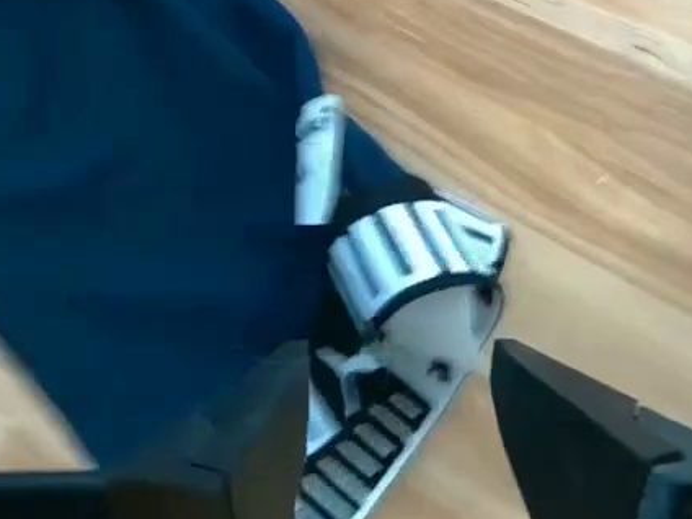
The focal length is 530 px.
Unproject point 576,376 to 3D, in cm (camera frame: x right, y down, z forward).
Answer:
(3.7, 1.9, 8.5)

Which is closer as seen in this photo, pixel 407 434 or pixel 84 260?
pixel 407 434

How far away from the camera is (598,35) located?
182 millimetres

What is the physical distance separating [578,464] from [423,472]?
13.2cm

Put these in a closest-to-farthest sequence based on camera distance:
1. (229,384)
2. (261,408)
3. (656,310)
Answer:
(261,408), (656,310), (229,384)

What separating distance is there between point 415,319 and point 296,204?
2.64 inches

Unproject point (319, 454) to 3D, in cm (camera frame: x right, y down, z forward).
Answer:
(-1.0, 7.2, 19.3)

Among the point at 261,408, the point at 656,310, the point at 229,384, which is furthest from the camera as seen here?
the point at 229,384

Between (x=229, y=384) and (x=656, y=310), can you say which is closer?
(x=656, y=310)

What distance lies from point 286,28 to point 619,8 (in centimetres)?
12.2

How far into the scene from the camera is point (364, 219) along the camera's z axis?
18.3 centimetres

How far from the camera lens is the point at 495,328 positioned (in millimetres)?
187

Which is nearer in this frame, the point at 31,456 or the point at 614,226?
the point at 614,226

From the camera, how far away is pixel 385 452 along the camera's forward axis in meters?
0.19

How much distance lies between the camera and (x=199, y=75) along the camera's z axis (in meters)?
0.22

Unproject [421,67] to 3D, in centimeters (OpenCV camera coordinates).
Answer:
(2.8, -7.2, 19.9)

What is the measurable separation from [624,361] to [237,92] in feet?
0.58

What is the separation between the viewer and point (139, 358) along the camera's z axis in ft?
0.75

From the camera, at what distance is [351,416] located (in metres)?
0.19

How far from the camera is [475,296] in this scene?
0.582 ft

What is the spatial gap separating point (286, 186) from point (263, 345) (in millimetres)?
64

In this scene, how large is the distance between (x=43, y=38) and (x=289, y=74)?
0.423 ft

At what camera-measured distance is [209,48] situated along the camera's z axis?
224 millimetres
